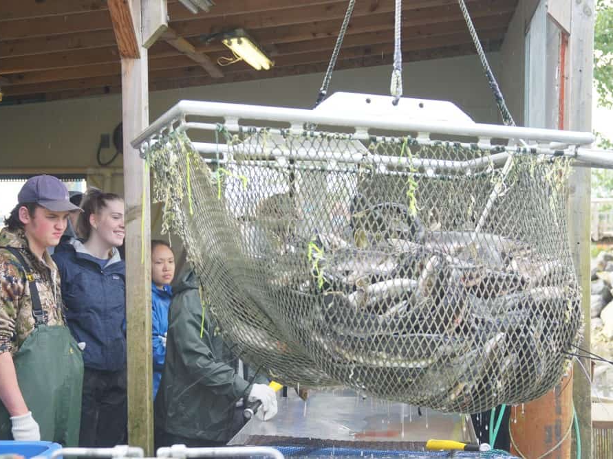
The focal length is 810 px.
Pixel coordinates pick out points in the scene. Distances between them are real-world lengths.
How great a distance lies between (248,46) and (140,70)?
3.45 metres

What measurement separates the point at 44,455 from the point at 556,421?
2332 millimetres

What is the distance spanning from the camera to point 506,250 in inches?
86.9

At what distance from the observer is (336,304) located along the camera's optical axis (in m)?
2.13

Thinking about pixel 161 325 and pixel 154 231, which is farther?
pixel 154 231

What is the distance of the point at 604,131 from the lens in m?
20.3

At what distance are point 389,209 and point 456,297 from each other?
0.29 m

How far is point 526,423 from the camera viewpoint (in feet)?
12.2

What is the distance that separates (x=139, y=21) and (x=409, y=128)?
71.1 inches

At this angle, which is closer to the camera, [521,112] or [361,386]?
[361,386]

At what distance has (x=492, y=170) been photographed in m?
2.24

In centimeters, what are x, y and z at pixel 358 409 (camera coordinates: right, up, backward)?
(25, -86, -390)

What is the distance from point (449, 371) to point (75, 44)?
17.6 ft

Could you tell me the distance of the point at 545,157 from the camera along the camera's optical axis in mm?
2269

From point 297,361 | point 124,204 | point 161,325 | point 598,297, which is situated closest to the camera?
point 297,361

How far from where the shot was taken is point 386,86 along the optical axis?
8458 mm

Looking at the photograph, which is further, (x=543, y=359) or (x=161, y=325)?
(x=161, y=325)

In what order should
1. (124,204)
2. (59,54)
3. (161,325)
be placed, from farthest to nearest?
1. (59,54)
2. (161,325)
3. (124,204)

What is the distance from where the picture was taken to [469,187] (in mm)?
2256

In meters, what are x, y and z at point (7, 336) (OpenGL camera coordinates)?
(-1.14, -0.41, -3.10)

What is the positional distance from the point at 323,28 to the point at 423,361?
5.34 m

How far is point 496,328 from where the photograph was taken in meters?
2.15

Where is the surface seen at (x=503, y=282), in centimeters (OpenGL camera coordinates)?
(53, -14, -218)
